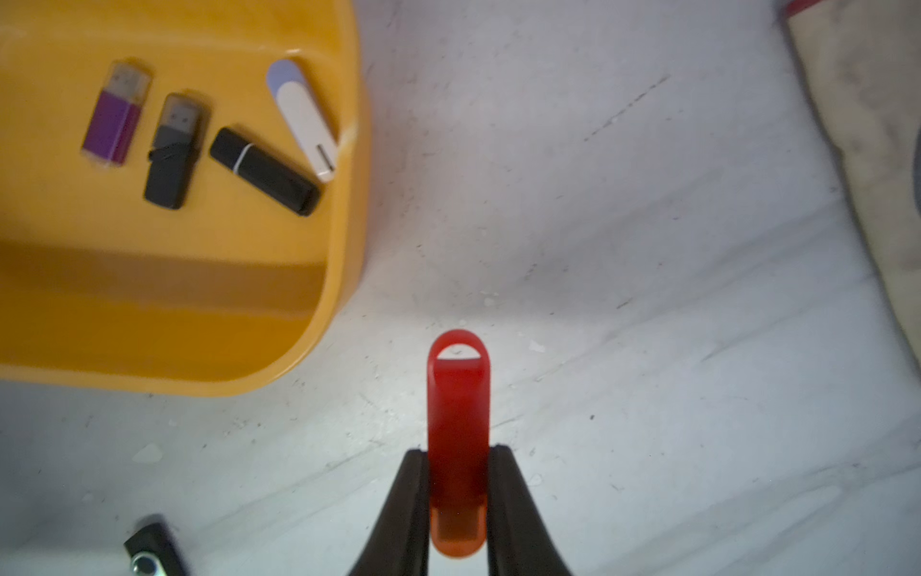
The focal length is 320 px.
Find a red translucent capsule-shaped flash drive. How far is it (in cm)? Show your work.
Location: (458, 378)
Opposite edges: (428, 443), (488, 443)
Size in the image = 488 - 428 = 60 px
True size: about 1.5 cm
Depth = focal length * true size / size in the image = 320 * 1.5 / 60 = 8.0 cm
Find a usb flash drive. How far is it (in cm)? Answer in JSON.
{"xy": [174, 152], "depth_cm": 16.6}
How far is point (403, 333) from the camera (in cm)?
18.4
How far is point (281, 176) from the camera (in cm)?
16.7
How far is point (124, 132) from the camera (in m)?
0.169
